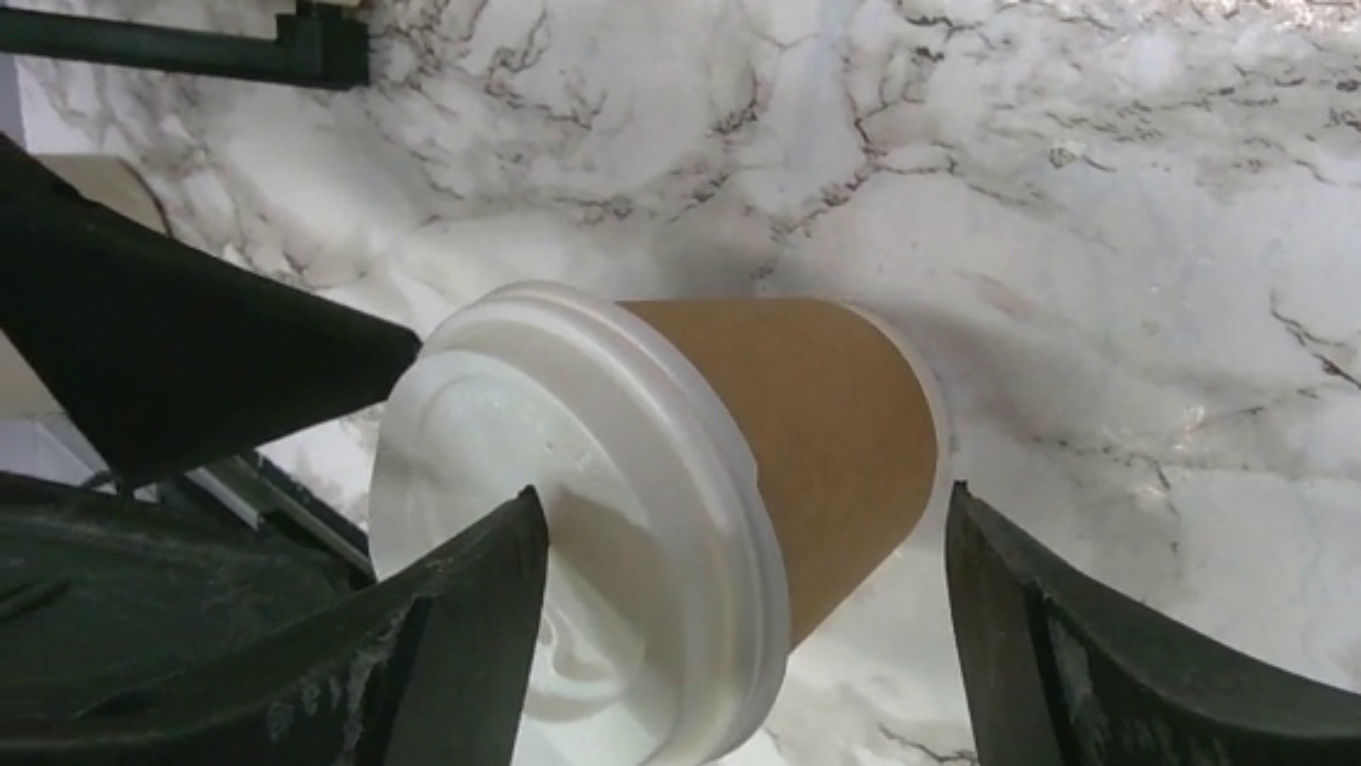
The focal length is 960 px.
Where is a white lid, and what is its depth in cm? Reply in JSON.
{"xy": [542, 386], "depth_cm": 14.4}
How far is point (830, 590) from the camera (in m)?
0.174
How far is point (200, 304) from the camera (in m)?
0.202
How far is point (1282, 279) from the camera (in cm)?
17.4
